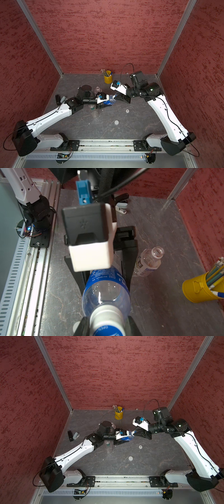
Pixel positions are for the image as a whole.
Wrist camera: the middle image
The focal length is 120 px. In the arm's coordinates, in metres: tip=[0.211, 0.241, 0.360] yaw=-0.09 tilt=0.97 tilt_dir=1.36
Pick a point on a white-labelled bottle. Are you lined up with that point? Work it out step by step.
White-labelled bottle: at (147, 261)
Spot straight below the gripper: (107, 324)
Offset right in the picture ≈ 0.143 m
Offset up in the picture ≈ 0.148 m
Picture right, in the arm's axes = (cos(yaw), sin(yaw)) = (cos(-0.09), sin(-0.09)) = (0.996, -0.090)
Picture up, in the arm's axes = (-sin(yaw), cos(yaw)) = (0.090, 0.996)
Move = offset right × picture right + offset up × picture up = 0.143 × (0.996, -0.090) + 0.148 × (0.090, 0.996) = (0.156, 0.135) m
Target = tip + move = (0.211, 0.241) + (0.156, 0.135) = (0.367, 0.376) m
Length of the move = √(0.156² + 0.135²) = 0.206 m
Lined up (within 0.02 m)? 0.206 ≥ 0.02, so no
